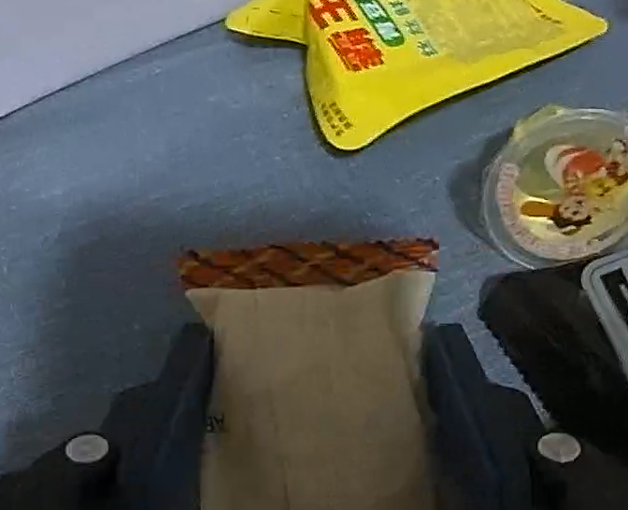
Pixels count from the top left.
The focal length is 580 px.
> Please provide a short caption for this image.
A robotic gripper grasps a packet among other packaged items on a tabletop.
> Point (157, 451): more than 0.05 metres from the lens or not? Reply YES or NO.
YES.
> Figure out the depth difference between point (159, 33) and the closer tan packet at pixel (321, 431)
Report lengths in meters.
0.076
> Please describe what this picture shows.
A dark gripper holds a tan packet with an orange patterned strip along its top, above a blue-grey surface on which lie a yellow package, a round clear container with a cartoon design and a black item with a serrated edge.
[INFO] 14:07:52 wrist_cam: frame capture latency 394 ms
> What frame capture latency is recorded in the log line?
394 ms
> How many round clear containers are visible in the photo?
There is one round clear container.
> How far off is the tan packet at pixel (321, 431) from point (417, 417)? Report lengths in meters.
0.019
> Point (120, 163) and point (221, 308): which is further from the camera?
point (120, 163)
